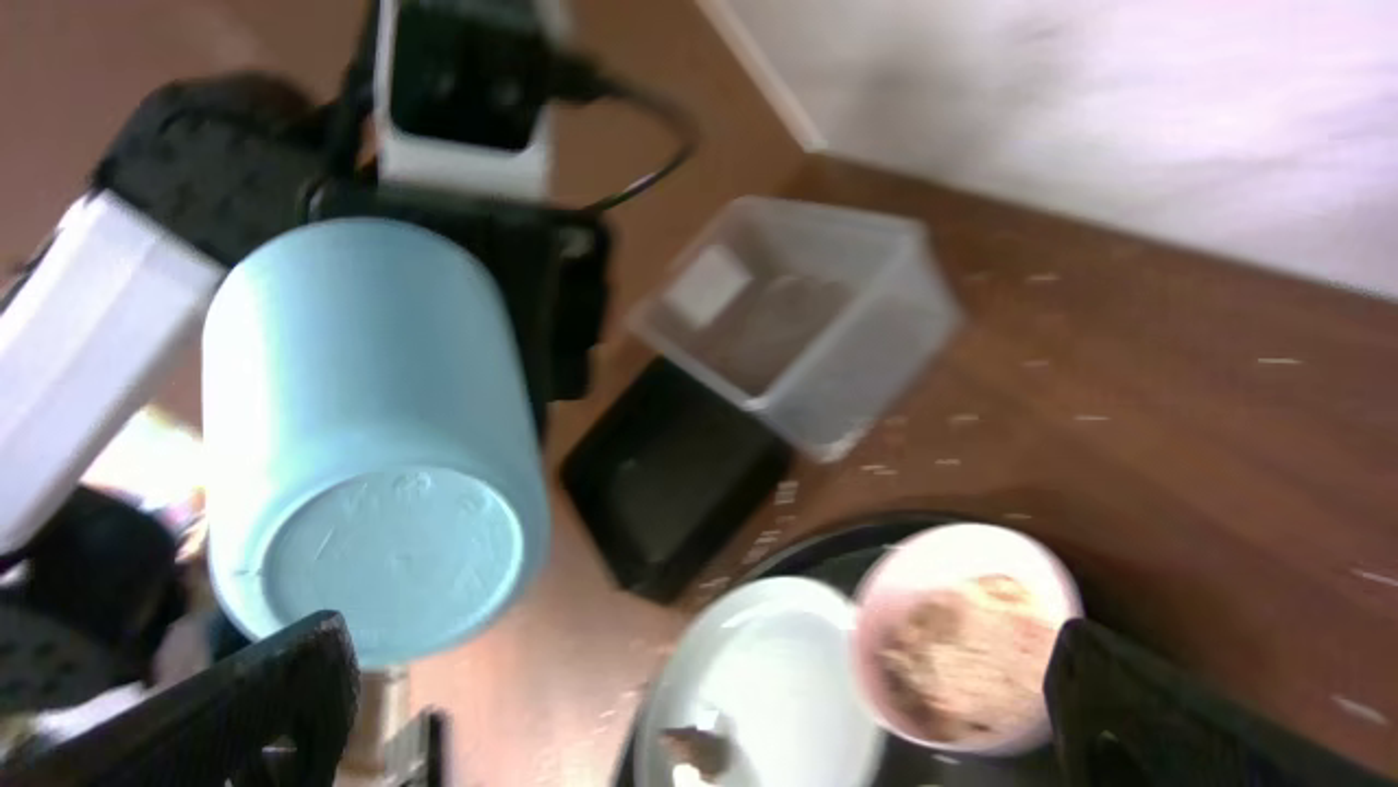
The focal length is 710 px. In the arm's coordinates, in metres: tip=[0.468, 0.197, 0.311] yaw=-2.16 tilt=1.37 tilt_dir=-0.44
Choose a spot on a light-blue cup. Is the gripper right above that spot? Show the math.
Light-blue cup: pixel (381, 501)
Spot straight below the gripper: below the image
Error right in the image ~ -0.060 m
Error up in the image ~ 0.043 m
Image right, in the arm's axes = (cos(yaw), sin(yaw)) = (cos(-2.16), sin(-2.16)) = (-0.556, -0.831)
Image up, in the arm's axes = (-sin(yaw), cos(yaw)) = (0.831, -0.556)
Move = error right * image right + error up * image up = -0.060 * (-0.556, -0.831) + 0.043 * (0.831, -0.556) = (0.069, 0.026) m
Goal = tip + move = (0.468, 0.197) + (0.069, 0.026) = (0.537, 0.223) m
Distance to move = sqrt(0.069**2 + 0.026**2) = 0.074 m
Lined up (within 0.02 m)? 0.074 >= 0.02, so no
